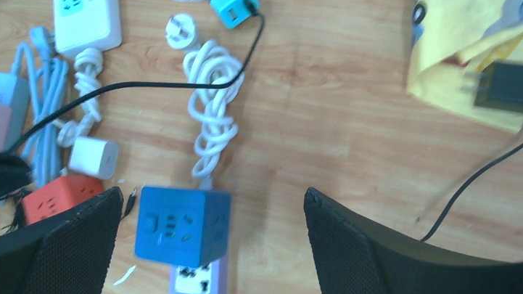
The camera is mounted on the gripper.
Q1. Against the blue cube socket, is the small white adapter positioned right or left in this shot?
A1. Left

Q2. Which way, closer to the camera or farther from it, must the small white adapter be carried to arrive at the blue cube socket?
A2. Closer

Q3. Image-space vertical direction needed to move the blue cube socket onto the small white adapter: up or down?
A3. Up

